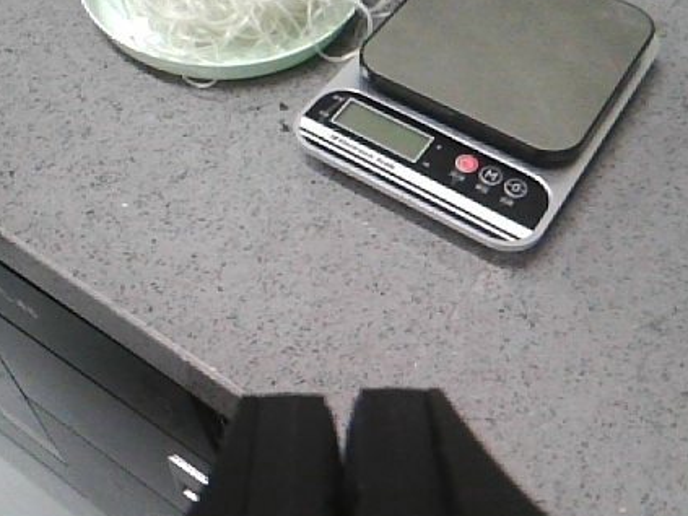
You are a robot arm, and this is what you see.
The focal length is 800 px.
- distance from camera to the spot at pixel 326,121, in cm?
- 44.0 centimetres
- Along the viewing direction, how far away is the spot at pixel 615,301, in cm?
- 40.7 centimetres
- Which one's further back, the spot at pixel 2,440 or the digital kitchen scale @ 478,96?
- the spot at pixel 2,440
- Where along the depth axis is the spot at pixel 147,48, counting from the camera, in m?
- 0.477 metres
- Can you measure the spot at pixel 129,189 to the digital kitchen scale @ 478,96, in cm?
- 19.7 centimetres
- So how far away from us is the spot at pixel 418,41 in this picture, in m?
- 0.459 metres
